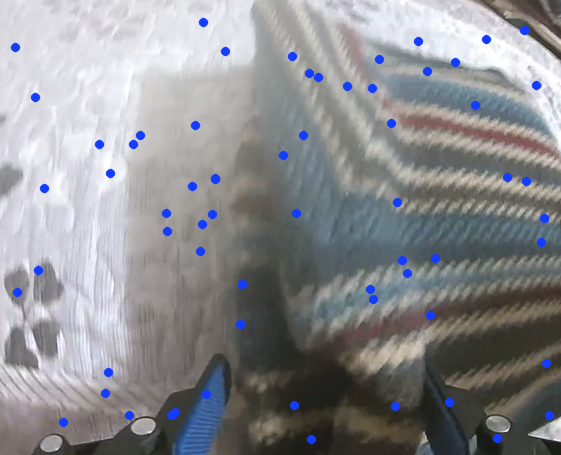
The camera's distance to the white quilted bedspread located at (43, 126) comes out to 17.9 cm.
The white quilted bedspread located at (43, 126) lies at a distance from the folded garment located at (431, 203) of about 23.4 cm.
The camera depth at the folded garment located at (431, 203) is 13.5 cm.
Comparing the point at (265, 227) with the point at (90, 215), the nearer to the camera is the point at (265, 227).
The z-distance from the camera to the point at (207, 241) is 16.5 cm.
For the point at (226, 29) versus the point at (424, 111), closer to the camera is the point at (424, 111).
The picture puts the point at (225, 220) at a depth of 17.1 cm.
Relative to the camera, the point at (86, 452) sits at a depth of 6.2 cm.
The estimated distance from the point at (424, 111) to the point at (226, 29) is 18.1 cm.
